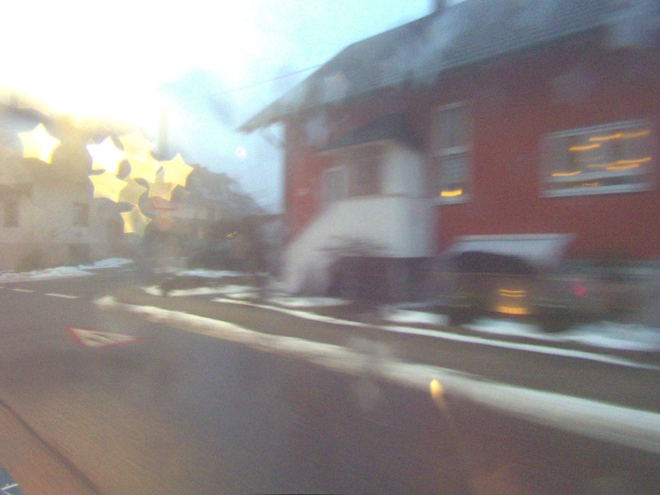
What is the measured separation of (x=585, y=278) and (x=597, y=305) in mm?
479

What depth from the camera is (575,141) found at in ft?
27.3

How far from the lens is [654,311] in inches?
245

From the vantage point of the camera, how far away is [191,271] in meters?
12.6

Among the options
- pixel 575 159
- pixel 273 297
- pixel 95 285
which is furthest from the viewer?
pixel 95 285

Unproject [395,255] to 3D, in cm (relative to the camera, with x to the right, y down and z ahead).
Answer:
(133, 16, 858)

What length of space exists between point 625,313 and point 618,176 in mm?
2850

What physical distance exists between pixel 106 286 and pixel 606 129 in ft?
50.4

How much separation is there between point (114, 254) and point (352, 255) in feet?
73.9

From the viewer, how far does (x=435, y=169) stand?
9.88 m

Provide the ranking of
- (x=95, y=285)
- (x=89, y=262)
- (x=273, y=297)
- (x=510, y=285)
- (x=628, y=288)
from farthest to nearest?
1. (x=89, y=262)
2. (x=95, y=285)
3. (x=273, y=297)
4. (x=510, y=285)
5. (x=628, y=288)

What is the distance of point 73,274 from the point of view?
60.8 ft

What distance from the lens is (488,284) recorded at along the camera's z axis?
30.0 feet

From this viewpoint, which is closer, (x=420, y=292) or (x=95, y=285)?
(x=420, y=292)

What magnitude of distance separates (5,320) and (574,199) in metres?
11.8

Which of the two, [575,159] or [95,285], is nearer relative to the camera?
[575,159]

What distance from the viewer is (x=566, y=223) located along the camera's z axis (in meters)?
8.29

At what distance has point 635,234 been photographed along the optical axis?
7661 millimetres

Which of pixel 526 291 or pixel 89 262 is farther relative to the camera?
pixel 89 262

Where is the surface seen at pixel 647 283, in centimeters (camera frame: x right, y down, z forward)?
(464, 51, 638)

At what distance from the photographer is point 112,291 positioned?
12.9 meters

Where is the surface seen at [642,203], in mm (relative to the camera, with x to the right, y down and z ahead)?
(5454, -755, 7587)

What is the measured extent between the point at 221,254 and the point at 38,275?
11442 millimetres
